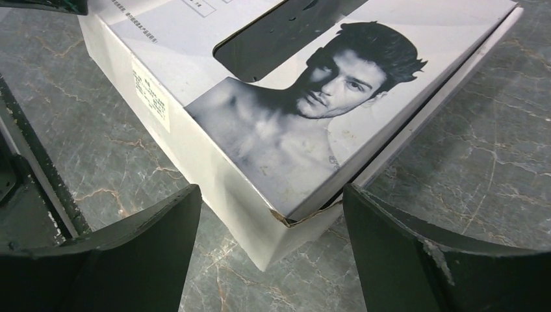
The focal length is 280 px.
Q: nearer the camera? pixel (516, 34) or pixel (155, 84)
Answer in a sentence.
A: Pixel (155, 84) is the nearer one.
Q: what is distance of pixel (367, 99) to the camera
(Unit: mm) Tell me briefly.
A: About 156 mm.
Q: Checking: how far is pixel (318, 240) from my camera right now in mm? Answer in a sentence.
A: I'd say 241 mm.
